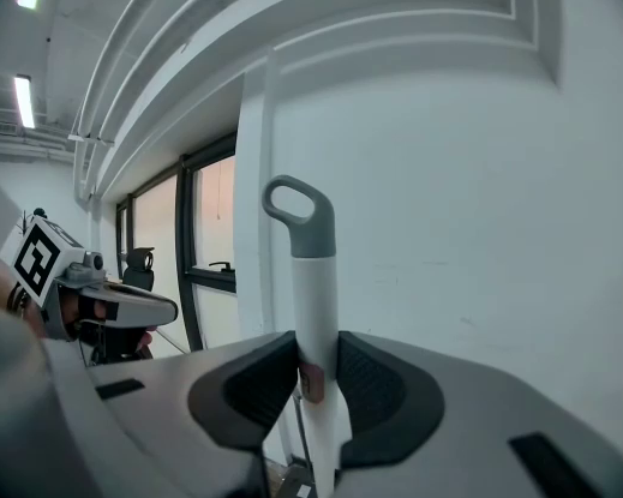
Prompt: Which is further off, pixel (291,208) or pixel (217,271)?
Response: Pixel (217,271) is more distant.

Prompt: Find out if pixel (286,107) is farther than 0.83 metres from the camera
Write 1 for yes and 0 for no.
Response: 0

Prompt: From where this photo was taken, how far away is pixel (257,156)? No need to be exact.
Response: I'd estimate 0.50 metres.

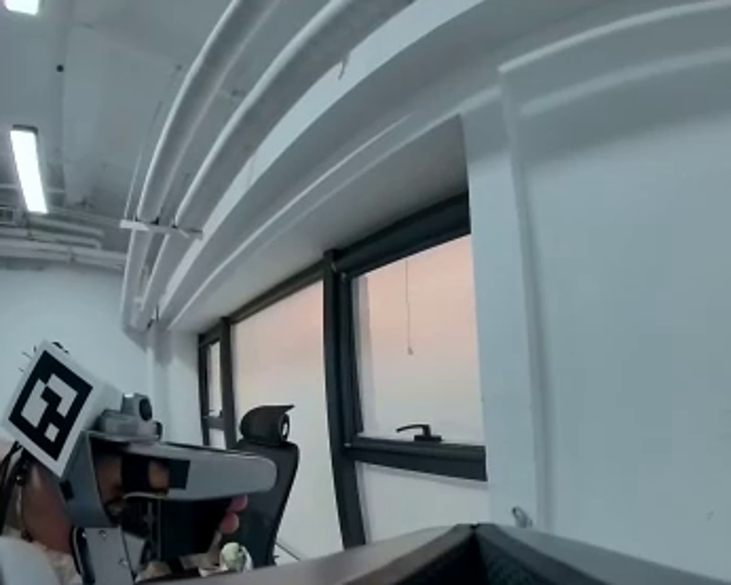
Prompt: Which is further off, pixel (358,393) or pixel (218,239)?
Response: Pixel (218,239) is more distant.

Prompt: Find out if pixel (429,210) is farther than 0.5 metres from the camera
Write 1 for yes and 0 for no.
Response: 1

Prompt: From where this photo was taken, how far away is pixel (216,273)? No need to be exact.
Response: I'd estimate 2.19 metres.

